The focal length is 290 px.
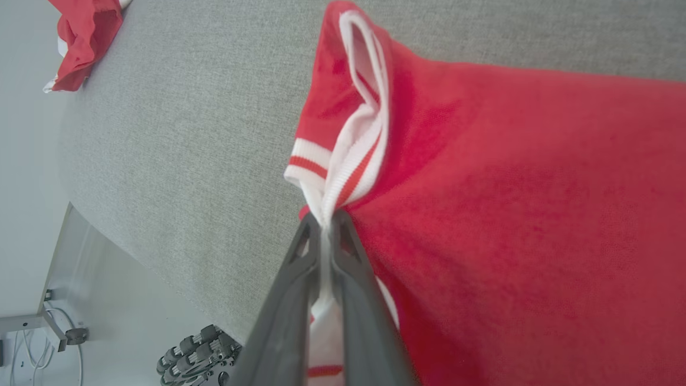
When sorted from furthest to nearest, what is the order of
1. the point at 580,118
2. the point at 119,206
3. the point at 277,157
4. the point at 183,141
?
the point at 119,206, the point at 183,141, the point at 277,157, the point at 580,118

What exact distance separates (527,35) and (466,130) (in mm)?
45

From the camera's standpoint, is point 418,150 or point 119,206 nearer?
point 418,150

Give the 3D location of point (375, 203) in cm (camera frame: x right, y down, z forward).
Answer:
(1.5, 0.5, 12.9)

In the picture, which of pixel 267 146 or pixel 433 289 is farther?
pixel 267 146

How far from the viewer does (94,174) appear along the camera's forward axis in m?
0.288

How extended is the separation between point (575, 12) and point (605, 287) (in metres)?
0.106

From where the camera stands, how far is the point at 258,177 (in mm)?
175

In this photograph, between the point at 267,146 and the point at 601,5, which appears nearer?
the point at 601,5

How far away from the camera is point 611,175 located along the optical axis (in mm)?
100

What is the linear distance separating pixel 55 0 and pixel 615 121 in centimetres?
48.8

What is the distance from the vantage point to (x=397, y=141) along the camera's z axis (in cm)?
13.0

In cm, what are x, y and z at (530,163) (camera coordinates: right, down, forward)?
(7.2, -1.1, 11.2)

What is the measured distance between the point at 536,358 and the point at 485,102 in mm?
101

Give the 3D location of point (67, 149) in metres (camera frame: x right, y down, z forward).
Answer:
(-0.329, -0.053, 0.330)

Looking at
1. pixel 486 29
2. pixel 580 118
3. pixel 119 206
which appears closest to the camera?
pixel 580 118

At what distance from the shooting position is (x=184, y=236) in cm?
21.0

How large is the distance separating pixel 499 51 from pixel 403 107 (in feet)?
0.150

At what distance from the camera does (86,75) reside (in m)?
0.319

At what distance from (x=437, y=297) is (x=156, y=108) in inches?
9.99

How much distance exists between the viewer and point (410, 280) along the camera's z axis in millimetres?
122

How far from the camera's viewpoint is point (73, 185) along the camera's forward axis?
317 millimetres

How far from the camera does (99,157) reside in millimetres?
284
